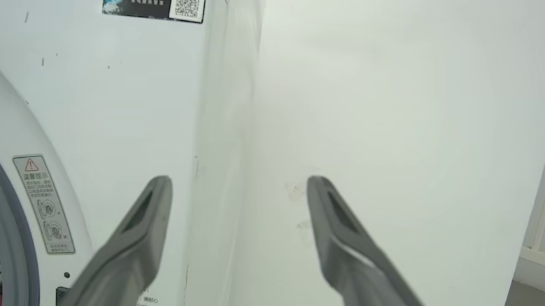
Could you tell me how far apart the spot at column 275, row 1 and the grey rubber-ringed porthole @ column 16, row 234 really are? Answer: 75.4 cm
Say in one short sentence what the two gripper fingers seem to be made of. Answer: They seem to be made of grey plastic or rubber.
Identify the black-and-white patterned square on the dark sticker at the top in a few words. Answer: A QR code
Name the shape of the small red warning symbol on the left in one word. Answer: Triangle
